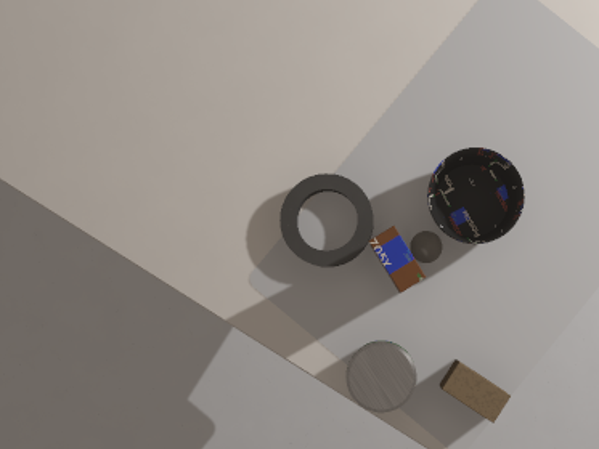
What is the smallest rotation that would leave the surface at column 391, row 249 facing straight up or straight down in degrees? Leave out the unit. 0
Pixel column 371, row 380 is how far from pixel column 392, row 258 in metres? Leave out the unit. 0.165
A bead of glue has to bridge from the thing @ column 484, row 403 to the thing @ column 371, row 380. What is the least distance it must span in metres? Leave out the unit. 0.029
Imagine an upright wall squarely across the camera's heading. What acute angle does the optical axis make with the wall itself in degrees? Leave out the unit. 8
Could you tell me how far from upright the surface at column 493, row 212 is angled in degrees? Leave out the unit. 89
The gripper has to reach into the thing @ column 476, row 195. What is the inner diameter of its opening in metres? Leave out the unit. 0.113
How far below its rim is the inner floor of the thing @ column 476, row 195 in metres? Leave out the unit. 0.054
